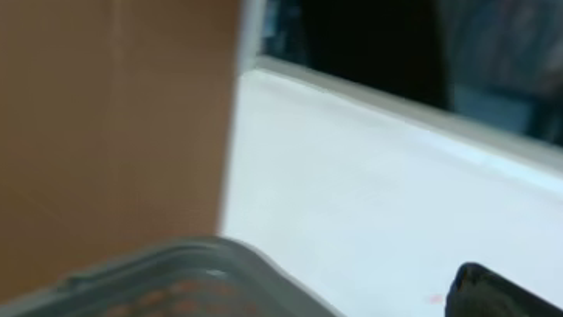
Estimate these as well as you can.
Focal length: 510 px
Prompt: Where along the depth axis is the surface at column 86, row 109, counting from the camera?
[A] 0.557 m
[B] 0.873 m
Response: A

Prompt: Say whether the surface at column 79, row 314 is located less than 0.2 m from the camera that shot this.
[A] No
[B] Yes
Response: A

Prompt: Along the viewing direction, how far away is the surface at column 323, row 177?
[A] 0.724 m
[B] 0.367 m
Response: A

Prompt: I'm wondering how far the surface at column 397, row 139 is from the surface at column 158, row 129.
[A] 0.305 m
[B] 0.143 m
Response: A

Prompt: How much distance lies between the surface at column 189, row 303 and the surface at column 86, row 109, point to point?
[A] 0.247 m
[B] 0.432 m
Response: A

